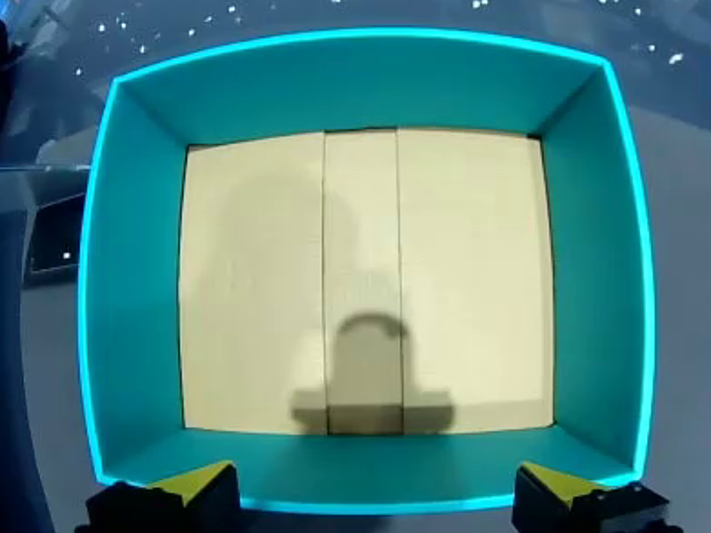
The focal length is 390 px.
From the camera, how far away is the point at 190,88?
0.26m

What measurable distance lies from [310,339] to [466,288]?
0.472ft

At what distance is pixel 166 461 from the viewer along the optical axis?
231mm

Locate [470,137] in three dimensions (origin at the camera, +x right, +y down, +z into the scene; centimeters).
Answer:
(10.6, -12.8, 34.7)

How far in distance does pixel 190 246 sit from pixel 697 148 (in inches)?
24.31

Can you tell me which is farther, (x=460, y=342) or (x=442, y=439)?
(x=460, y=342)

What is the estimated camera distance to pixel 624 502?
0.178ft

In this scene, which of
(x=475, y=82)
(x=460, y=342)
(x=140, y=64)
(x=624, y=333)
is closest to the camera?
(x=624, y=333)

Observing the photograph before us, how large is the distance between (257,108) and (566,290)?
1.012 feet

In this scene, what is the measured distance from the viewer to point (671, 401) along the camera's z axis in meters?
0.30

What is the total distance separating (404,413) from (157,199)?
0.29 m

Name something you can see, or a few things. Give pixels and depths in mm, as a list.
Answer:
- box [95, 259]: 226 mm

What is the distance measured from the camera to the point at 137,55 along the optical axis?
406 mm

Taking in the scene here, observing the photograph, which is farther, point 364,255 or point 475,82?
point 364,255

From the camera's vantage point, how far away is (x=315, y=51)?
23.9 centimetres

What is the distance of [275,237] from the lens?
0.34 m

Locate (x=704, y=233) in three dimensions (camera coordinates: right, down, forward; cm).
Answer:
(41.6, -6.4, 32.4)

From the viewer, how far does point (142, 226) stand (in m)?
0.29
